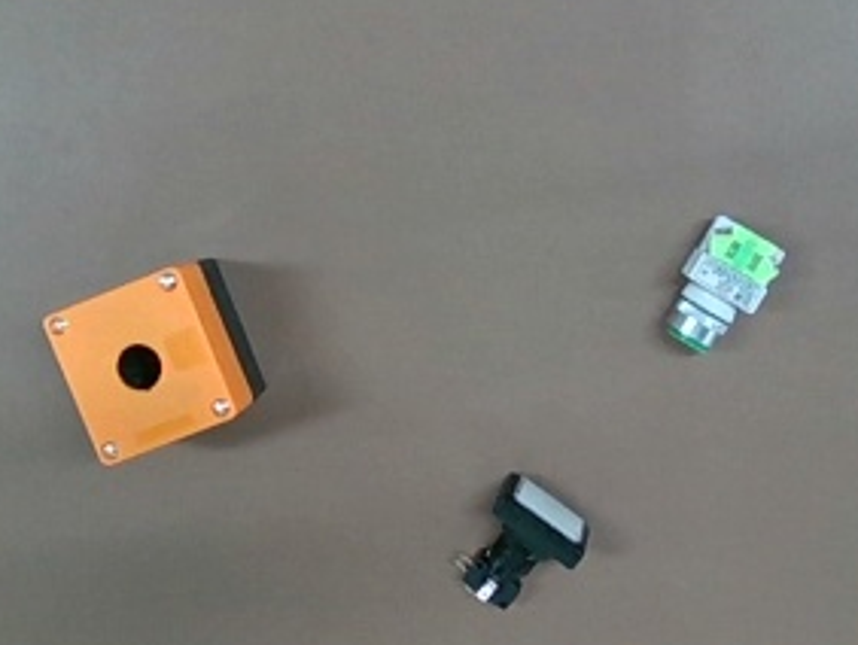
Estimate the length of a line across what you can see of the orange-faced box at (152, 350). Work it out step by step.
True span ≈ 7.7 cm
Edges: (126, 283), (186, 436)
Span in the image = sqrt((186 - 126)^2 + (436 - 283)^2) = 164 px
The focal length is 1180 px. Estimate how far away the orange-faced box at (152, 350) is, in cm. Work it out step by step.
Depth = focal length * true span / span in the image = 1180 * 7.7 / 164 = 55.4 cm
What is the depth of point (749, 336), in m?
0.598
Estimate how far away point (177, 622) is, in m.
0.627
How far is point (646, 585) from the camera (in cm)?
61.3
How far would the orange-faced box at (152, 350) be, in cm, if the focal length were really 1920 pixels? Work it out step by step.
Depth = focal length * true span / span in the image = 1920 * 7.7 / 164 = 90.1 cm
